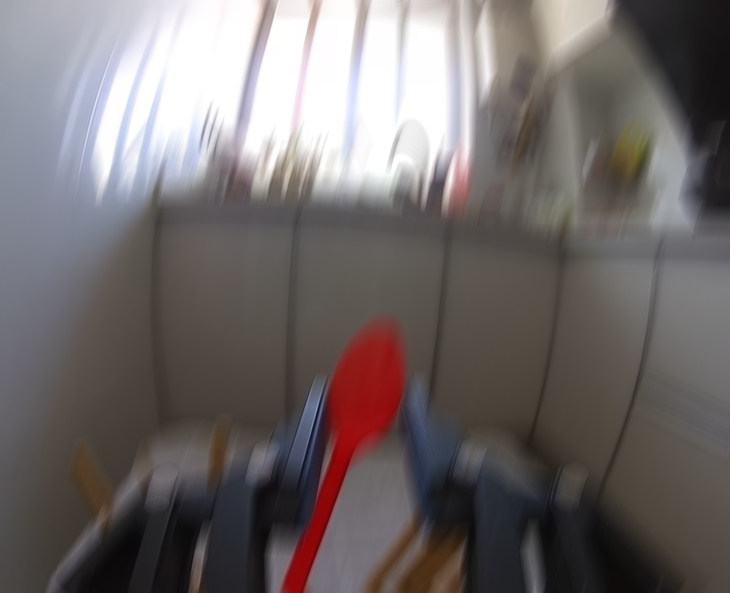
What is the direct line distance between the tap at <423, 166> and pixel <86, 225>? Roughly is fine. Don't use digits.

One hundred eleven centimetres.

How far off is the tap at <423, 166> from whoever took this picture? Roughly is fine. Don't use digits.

One hundred twenty centimetres.

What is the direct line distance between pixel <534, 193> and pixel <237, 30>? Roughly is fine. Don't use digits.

One hundred forty-four centimetres.

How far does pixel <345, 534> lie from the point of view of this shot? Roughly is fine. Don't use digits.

Thirty-two centimetres.

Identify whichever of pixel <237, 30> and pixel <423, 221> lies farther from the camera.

Pixel <237, 30>.

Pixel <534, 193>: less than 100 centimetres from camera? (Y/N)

N.

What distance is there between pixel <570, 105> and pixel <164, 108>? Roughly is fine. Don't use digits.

One hundred fifty-three centimetres.

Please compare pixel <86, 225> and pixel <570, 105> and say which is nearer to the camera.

Pixel <86, 225>.

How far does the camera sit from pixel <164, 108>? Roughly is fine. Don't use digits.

Sixty-six centimetres.

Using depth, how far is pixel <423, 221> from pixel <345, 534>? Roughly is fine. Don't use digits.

Seventy-three centimetres.

